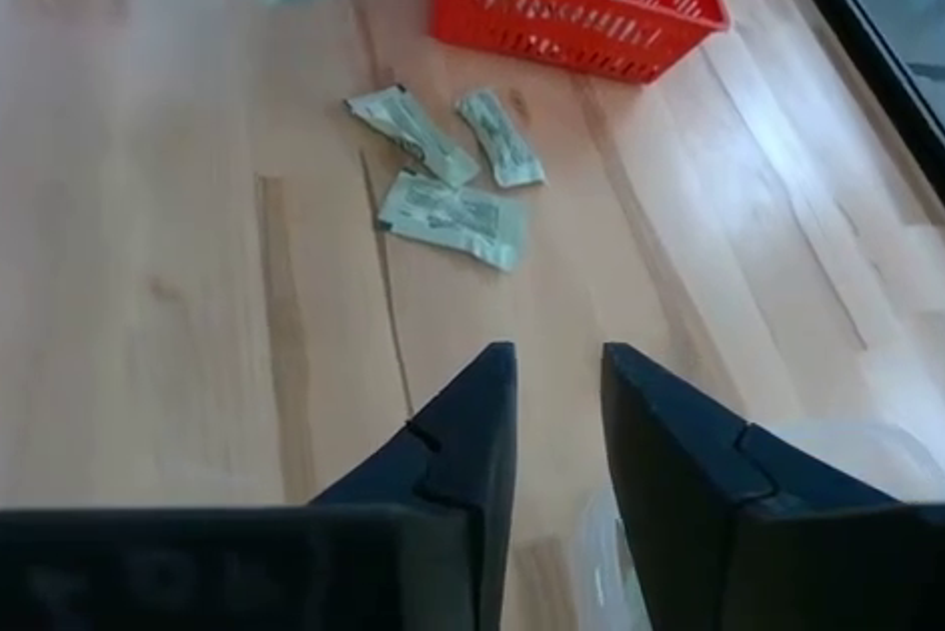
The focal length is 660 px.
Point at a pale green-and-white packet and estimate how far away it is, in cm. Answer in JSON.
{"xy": [387, 109], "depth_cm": 29.0}
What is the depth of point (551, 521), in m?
0.23
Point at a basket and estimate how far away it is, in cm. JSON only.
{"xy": [507, 11], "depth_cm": 30.7}
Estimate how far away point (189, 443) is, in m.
0.20
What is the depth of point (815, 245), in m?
0.35
